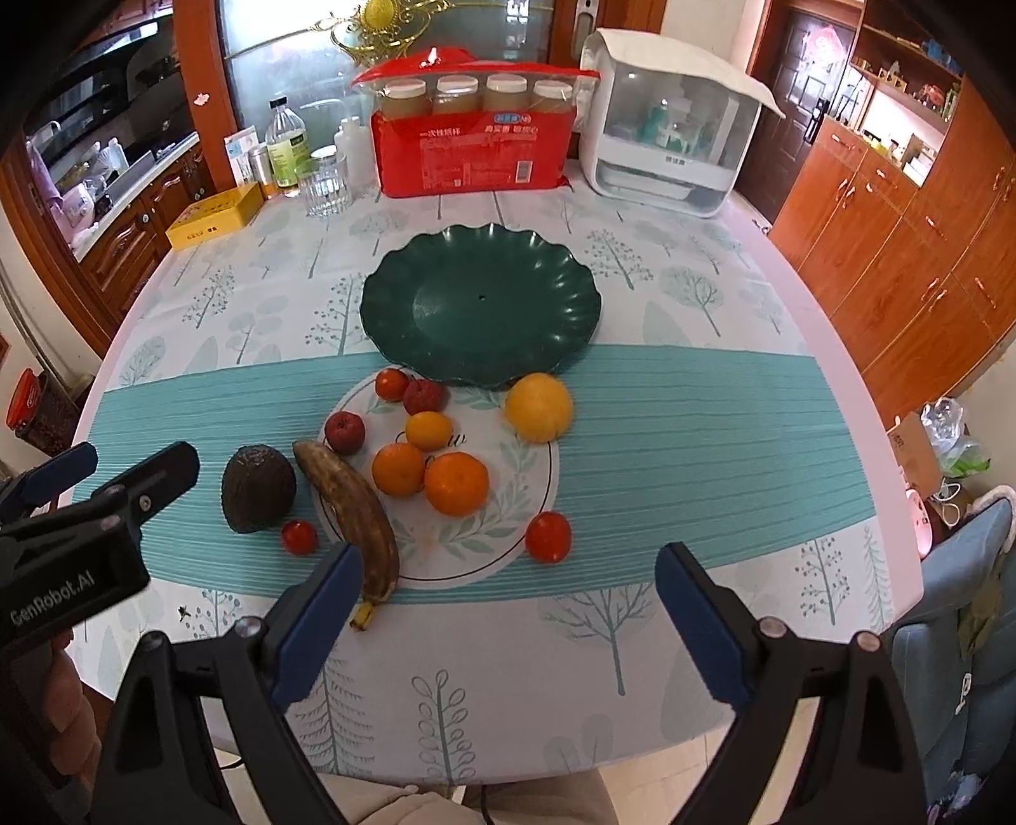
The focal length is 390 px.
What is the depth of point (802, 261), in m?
1.52
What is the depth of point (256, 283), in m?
0.40
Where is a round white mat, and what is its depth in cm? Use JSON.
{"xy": [489, 508], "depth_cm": 29.2}
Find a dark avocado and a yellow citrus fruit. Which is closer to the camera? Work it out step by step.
Dark avocado: pixel (258, 487), depth ≈ 23.5 cm
Yellow citrus fruit: pixel (538, 407), depth ≈ 28.5 cm
Compare the depths: 23.5 < 28.5
Closer: dark avocado
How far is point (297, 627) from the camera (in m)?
0.07
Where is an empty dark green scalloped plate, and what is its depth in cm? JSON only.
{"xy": [480, 308], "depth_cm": 38.0}
